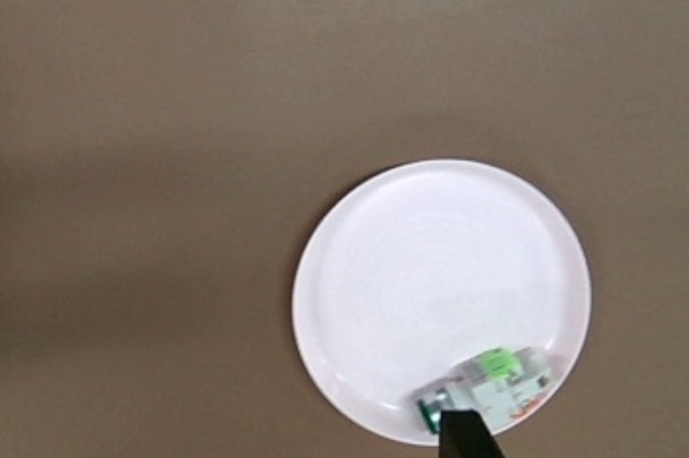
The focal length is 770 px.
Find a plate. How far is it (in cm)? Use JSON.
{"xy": [443, 264], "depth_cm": 48.8}
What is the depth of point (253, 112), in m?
0.482
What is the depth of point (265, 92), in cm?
48.0
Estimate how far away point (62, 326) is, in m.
0.500
